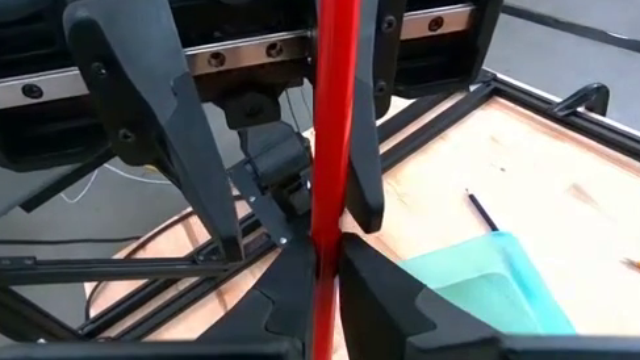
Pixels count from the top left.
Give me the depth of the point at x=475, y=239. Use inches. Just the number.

18.7

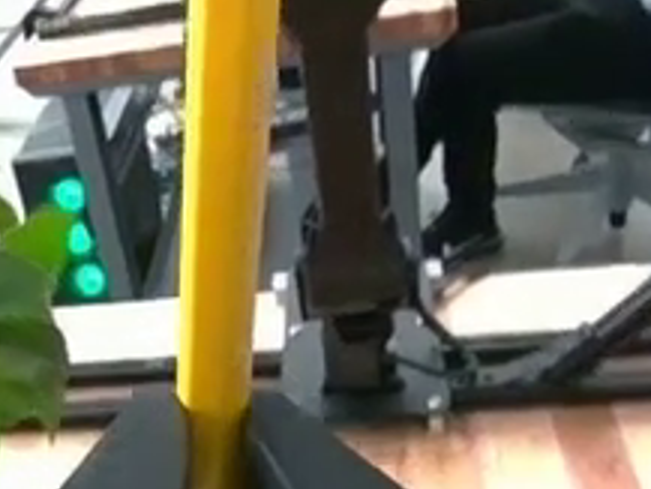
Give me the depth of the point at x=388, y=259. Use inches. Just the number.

27.7

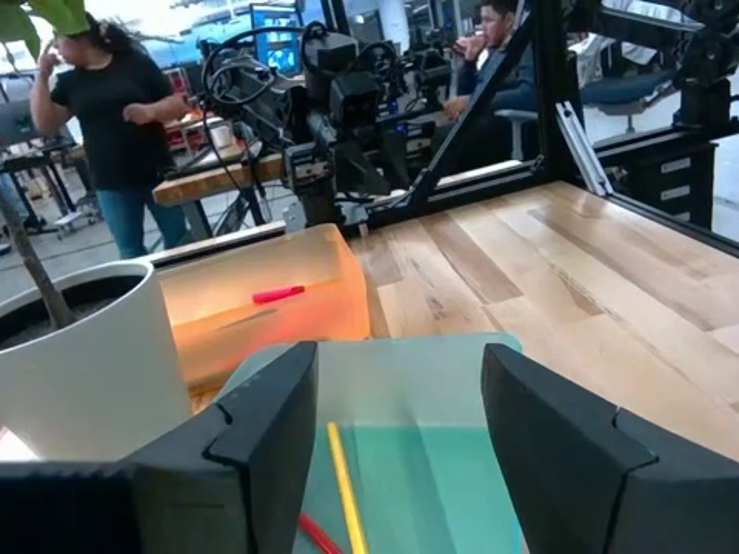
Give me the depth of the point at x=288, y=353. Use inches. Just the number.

3.9

